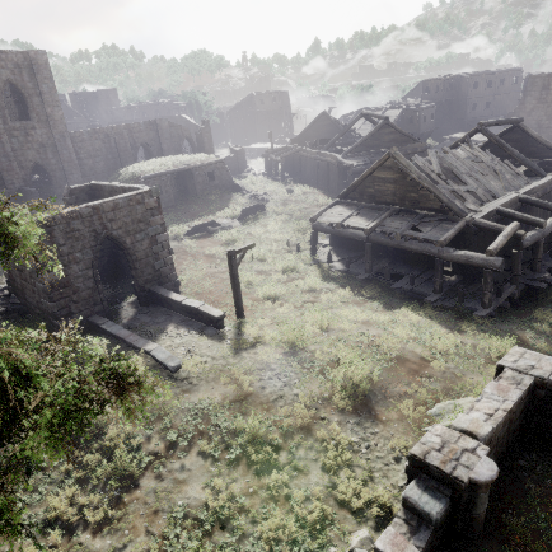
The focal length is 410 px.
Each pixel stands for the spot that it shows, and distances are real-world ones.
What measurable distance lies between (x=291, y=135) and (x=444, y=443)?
59181mm

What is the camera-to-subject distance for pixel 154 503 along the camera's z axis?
992 cm

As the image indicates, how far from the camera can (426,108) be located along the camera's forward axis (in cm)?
5430

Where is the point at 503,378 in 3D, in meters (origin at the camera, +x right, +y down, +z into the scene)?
(6.38, 2.90, 11.40)

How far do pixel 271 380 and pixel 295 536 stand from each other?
17.6 ft

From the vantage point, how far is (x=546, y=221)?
65.8 ft

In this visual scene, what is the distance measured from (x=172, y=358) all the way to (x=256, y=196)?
78.8 feet

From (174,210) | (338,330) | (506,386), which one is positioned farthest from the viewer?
(174,210)

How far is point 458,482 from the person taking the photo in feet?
27.6

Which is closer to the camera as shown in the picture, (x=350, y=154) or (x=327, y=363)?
(x=327, y=363)

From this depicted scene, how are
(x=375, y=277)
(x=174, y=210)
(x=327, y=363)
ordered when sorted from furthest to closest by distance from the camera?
1. (x=174, y=210)
2. (x=375, y=277)
3. (x=327, y=363)

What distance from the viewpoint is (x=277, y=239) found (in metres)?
29.6

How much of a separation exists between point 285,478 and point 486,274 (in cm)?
1301

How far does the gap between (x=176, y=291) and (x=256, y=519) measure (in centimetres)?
1323

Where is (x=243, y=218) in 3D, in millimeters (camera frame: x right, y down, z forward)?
(-2621, -4555, 32608)

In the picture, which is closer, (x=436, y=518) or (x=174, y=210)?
(x=436, y=518)

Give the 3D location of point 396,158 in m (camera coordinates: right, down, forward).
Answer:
(6.50, -6.35, 22.43)

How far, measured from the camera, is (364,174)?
24468 mm

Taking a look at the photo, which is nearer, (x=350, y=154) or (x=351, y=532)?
(x=351, y=532)

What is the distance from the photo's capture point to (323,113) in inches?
1911

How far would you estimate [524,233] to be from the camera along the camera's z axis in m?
18.8

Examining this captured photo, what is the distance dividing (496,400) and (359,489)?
169 inches

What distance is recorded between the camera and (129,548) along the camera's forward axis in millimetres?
8843
